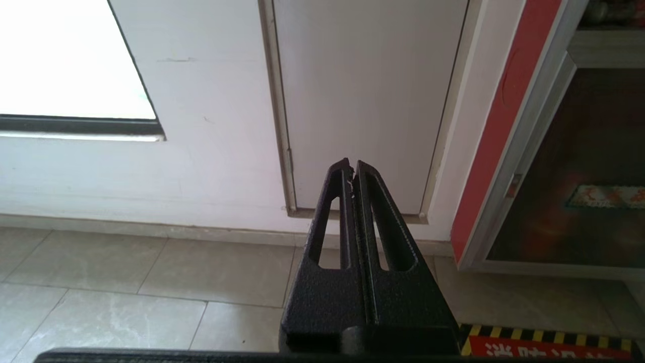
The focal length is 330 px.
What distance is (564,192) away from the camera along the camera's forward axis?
90.3cm

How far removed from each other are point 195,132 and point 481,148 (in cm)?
94.6

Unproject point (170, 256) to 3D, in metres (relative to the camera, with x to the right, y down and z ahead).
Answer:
(-0.675, 0.330, 1.445)

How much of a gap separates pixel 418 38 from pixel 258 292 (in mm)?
1066

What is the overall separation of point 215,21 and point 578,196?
111.5 centimetres

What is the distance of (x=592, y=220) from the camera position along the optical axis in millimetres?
957

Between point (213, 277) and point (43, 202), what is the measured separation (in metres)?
0.902

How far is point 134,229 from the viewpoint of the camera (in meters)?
1.525

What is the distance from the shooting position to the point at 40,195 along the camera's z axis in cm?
146.6

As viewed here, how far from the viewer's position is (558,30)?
0.651m

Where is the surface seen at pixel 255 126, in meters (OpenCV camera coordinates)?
(-0.221, -0.188, 1.093)

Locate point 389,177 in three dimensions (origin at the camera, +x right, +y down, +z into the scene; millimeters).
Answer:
(252, -21, 1218)

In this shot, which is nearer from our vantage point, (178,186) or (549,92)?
(549,92)

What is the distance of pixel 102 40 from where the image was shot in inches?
40.54

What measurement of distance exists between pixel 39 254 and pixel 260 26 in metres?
1.498

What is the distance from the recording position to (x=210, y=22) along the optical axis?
34.94 inches

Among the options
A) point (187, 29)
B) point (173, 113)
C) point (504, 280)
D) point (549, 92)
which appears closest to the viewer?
point (549, 92)

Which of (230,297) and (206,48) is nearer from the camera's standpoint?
(206,48)

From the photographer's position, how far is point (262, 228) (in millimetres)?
1433

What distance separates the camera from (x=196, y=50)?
0.943 m

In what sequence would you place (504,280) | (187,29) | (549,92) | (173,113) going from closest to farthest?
(549,92)
(187,29)
(173,113)
(504,280)

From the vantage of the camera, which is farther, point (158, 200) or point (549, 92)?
point (158, 200)

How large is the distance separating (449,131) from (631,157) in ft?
1.465
